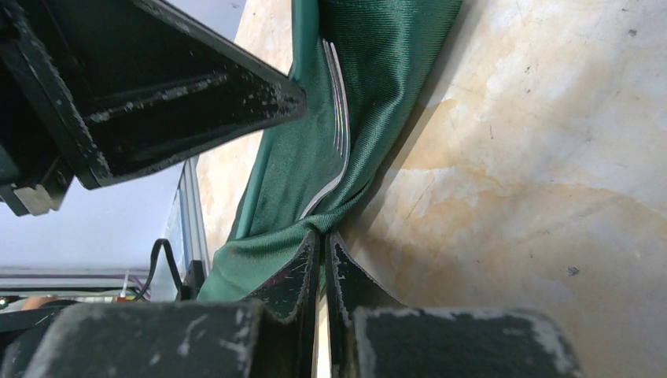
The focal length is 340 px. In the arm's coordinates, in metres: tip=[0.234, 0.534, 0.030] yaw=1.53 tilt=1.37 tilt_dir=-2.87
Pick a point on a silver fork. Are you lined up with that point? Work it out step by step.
Silver fork: at (341, 116)
Spot straight below the gripper: (324, 238)
Gap right in the picture ≈ 0.022 m
Gap up in the picture ≈ 0.048 m
Picture right, in the arm's axes = (cos(yaw), sin(yaw)) = (cos(1.53), sin(1.53)) = (0.041, 0.999)
Picture up, in the arm's axes = (-sin(yaw), cos(yaw)) = (-0.999, 0.041)
Move = gap right × picture right + gap up × picture up = 0.022 × (0.041, 0.999) + 0.048 × (-0.999, 0.041) = (-0.047, 0.024) m
New position = tip + move = (0.234, 0.534) + (-0.047, 0.024) = (0.187, 0.558) m
Length of the move = √((-0.047)² + 0.024²) = 0.053 m
Lined up (within 0.02 m)? 0.053 ≥ 0.02, so no
